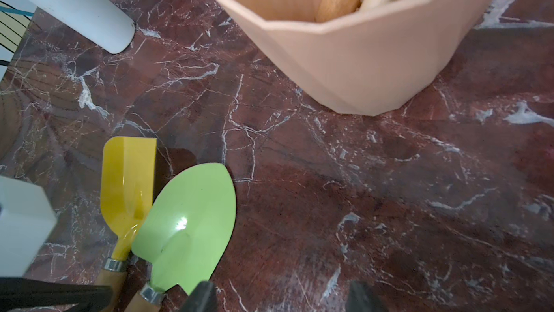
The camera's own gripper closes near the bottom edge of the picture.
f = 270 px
Query: Which sits nearest the claw tips: the beige pot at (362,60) or the lime-green trowel at (185,231)?
Result: beige pot
